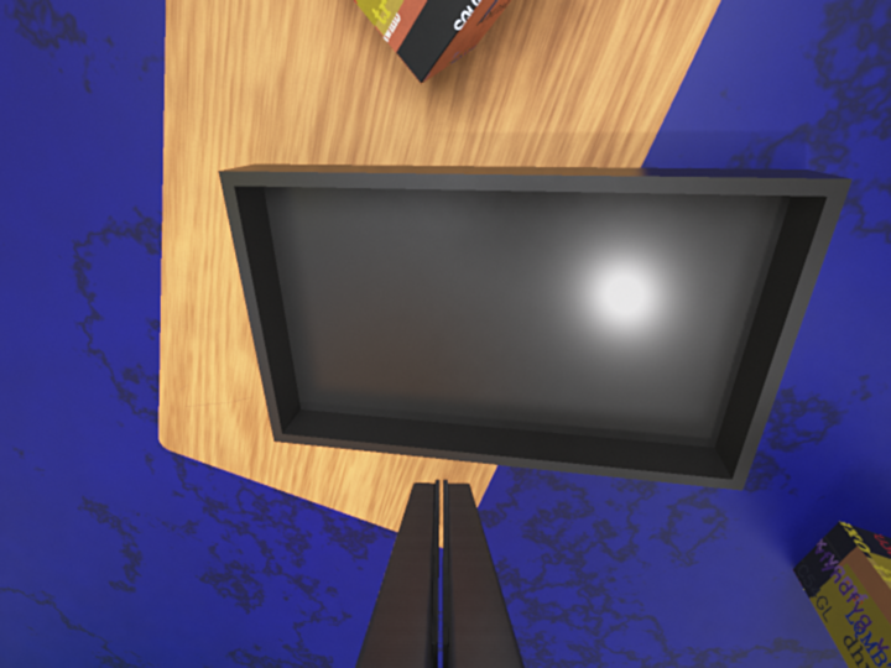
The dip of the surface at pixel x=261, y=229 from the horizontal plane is 90°.
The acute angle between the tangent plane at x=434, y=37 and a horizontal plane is 35°.
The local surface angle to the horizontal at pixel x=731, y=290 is 0°.
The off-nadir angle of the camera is 27°.
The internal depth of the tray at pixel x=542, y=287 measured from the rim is 1 in.
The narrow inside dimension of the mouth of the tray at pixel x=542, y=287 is 5 in.
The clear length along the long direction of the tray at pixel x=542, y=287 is 9 in.
